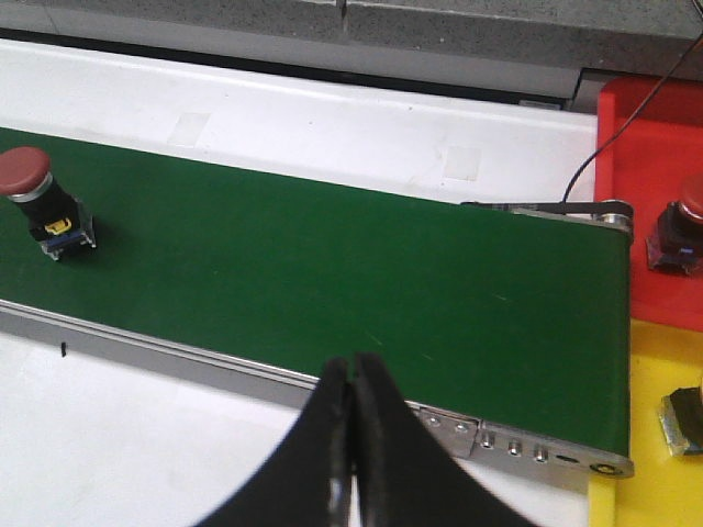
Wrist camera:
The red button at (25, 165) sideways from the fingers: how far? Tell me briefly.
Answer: Just about 19.8 cm left.
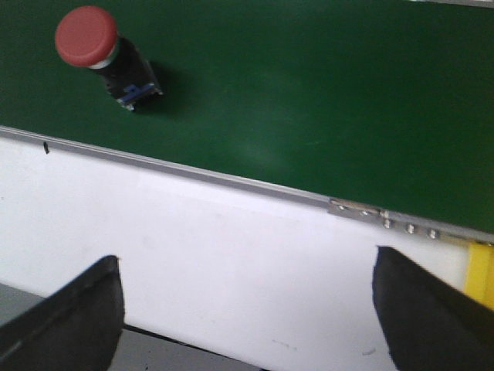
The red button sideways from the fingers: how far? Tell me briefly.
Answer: Just about 9.6 cm left.
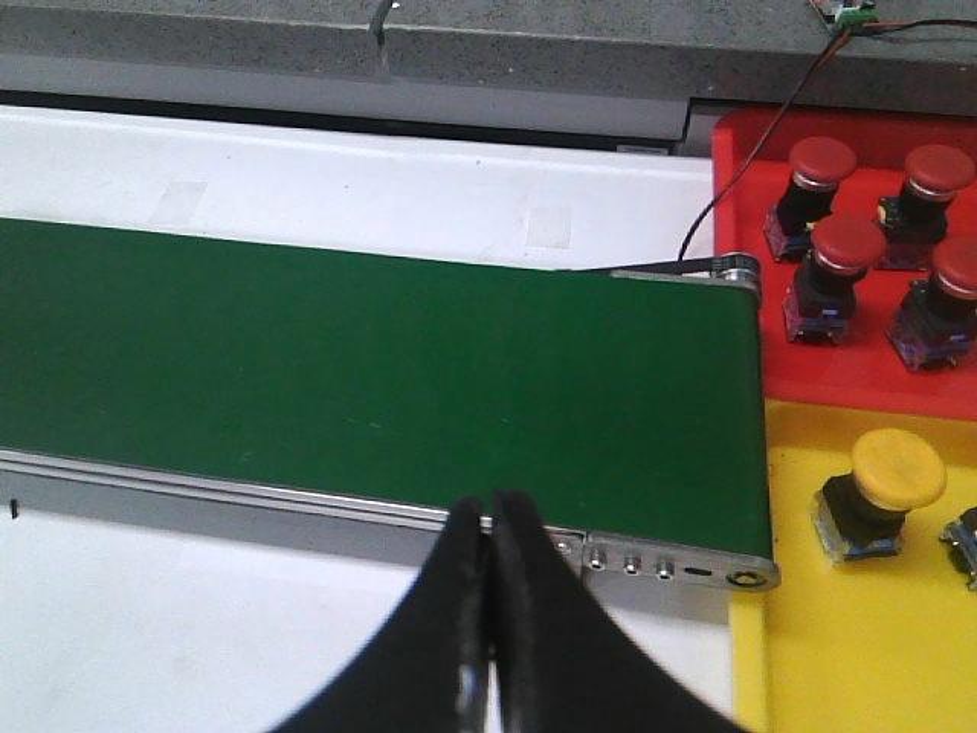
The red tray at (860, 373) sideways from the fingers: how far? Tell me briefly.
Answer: Just about 21.4 cm right.
